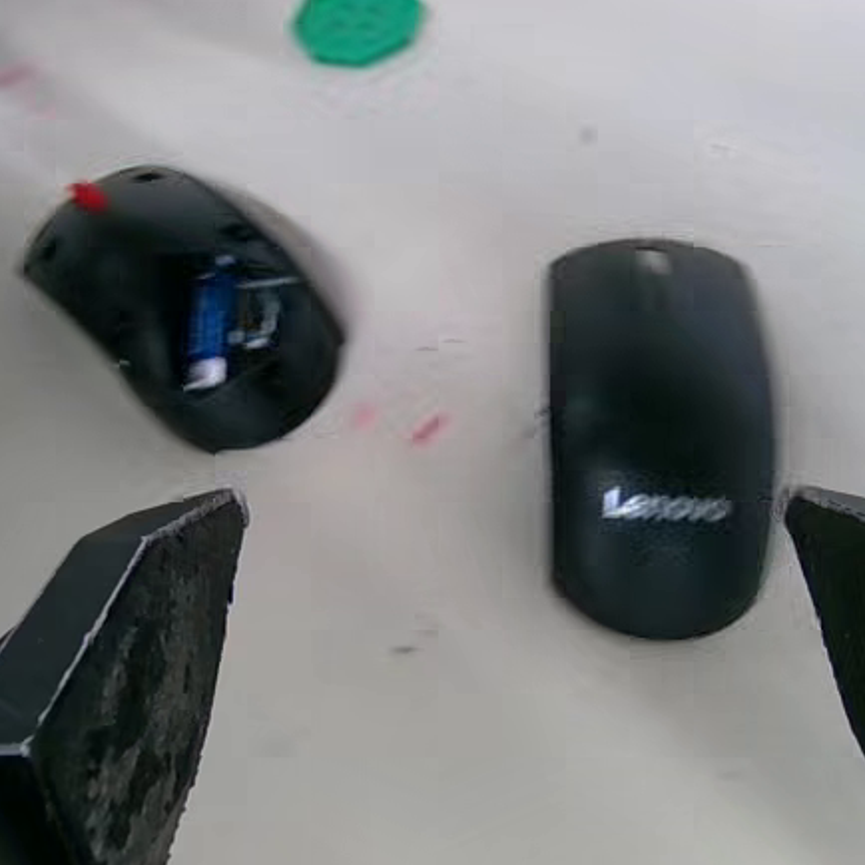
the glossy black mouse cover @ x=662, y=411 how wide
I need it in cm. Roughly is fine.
5

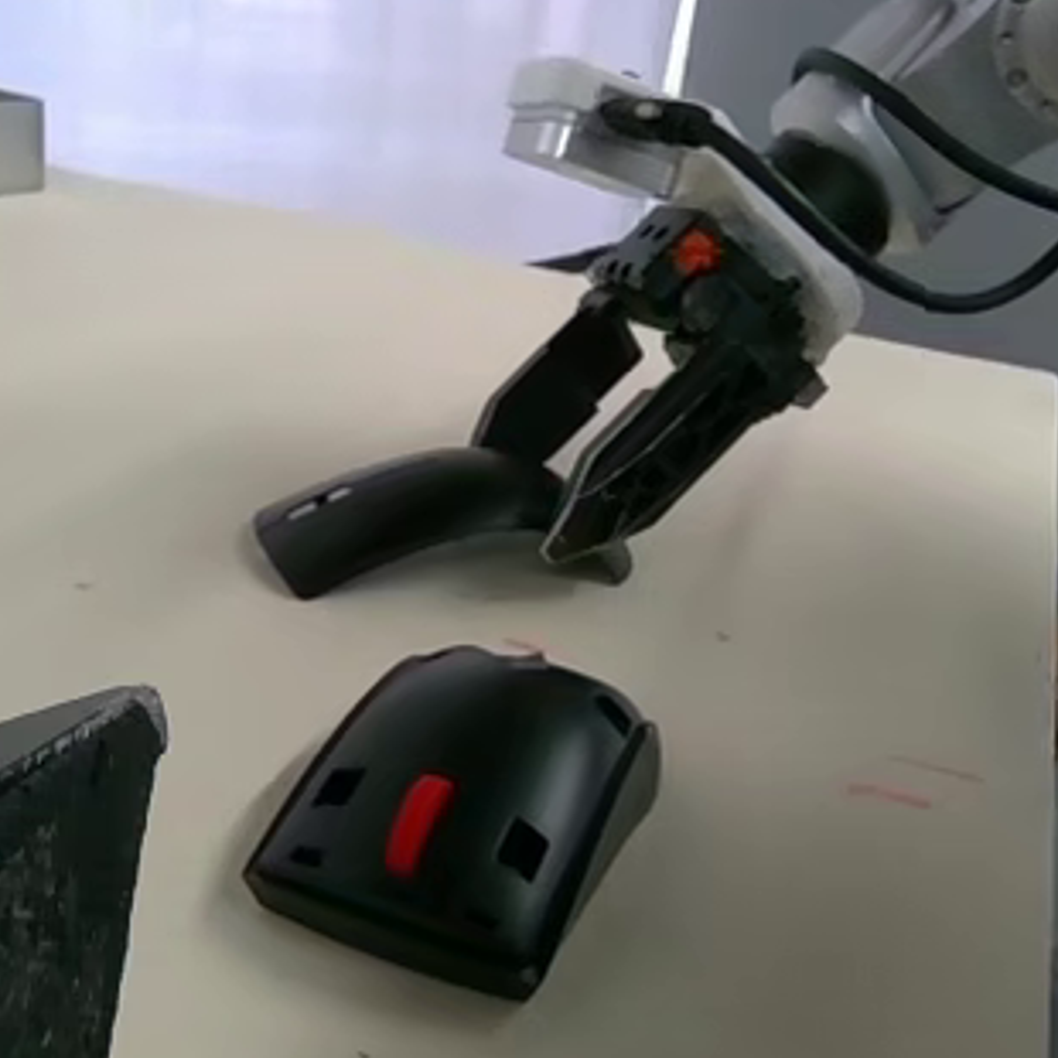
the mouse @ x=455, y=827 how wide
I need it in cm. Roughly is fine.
6

